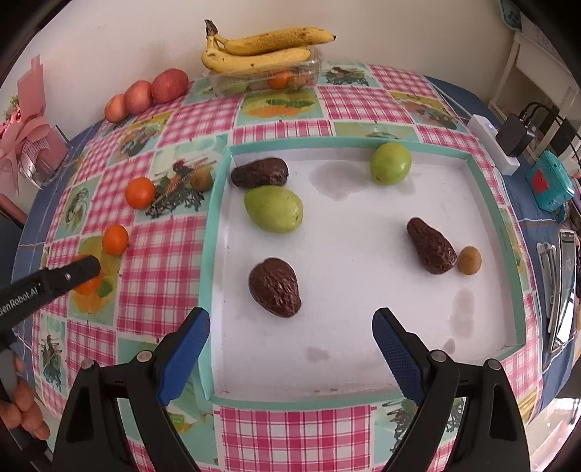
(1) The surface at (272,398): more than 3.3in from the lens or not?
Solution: yes
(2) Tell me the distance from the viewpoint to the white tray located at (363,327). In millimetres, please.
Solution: ~162mm
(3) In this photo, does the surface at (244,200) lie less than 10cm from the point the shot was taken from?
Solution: no
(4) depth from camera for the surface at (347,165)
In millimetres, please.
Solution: ~221mm
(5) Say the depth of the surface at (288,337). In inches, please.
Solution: ~6.5in
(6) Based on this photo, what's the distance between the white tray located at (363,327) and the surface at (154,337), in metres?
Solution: ~0.188m
